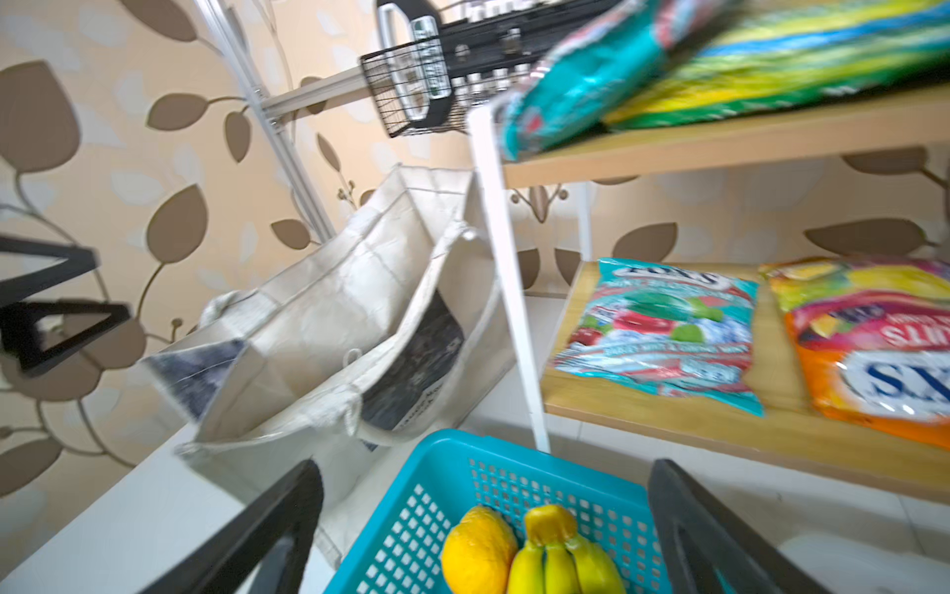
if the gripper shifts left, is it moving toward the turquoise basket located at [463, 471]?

yes

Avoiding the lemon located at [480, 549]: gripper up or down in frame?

up

